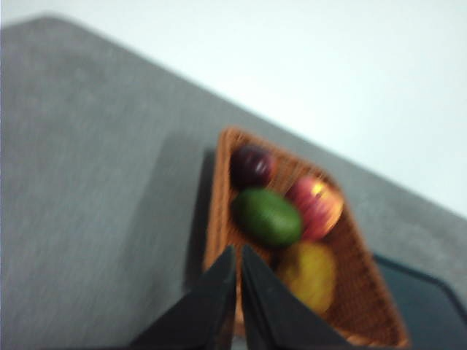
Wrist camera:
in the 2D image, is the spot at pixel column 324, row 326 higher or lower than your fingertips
Lower
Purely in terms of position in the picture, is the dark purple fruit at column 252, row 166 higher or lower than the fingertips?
Higher
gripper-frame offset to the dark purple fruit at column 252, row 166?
Right by 1.5 cm, then down by 6.3 cm, then forward by 28.4 cm
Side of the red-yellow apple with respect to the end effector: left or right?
Right
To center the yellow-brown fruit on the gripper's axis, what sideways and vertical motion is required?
Right by 6.1 cm, then down by 11.7 cm
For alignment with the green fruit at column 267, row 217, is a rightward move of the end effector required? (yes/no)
Yes
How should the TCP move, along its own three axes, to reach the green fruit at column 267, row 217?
Right by 2.9 cm, then down by 9.2 cm, then forward by 20.4 cm
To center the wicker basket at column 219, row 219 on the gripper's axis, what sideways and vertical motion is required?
Left by 1.8 cm, then down by 6.6 cm
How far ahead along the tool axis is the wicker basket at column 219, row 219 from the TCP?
Around 15.3 cm
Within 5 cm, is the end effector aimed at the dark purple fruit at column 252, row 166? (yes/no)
No
